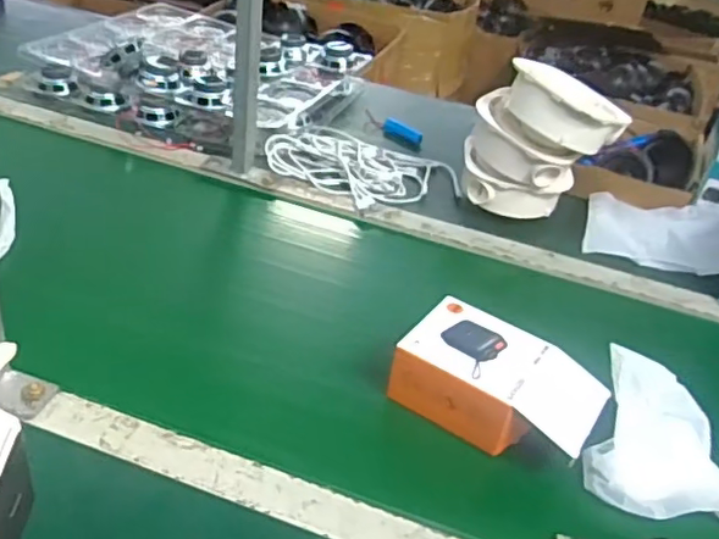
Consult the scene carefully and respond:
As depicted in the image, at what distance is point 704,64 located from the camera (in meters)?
2.581

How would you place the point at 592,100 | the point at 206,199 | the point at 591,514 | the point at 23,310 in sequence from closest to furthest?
the point at 591,514, the point at 23,310, the point at 592,100, the point at 206,199

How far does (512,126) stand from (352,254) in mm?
258

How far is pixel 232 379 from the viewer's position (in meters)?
0.783

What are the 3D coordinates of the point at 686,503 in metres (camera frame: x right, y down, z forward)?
(0.266, 0.190, 0.564)

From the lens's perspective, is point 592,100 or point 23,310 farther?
point 592,100

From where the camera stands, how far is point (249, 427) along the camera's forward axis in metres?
0.770

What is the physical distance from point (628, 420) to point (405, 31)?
1518mm

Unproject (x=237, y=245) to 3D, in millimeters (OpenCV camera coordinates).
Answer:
(-153, -30, 861)

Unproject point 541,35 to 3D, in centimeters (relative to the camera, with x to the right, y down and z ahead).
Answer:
(66.4, -85.5, 253.3)

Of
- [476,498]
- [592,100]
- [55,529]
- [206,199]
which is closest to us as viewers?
[55,529]

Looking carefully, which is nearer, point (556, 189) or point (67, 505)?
point (67, 505)

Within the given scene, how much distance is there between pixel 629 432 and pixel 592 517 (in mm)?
79

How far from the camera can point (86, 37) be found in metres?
1.136

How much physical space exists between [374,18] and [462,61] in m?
0.370

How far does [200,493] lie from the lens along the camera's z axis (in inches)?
20.32

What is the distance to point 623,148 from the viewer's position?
1.022 meters

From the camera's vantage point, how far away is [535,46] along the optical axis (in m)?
2.521

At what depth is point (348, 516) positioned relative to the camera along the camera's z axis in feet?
1.699

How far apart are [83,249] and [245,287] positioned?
206 millimetres

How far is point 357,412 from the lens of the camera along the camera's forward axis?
2.449 ft

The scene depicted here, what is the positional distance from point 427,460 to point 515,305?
375 millimetres

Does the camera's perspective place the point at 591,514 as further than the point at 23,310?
No
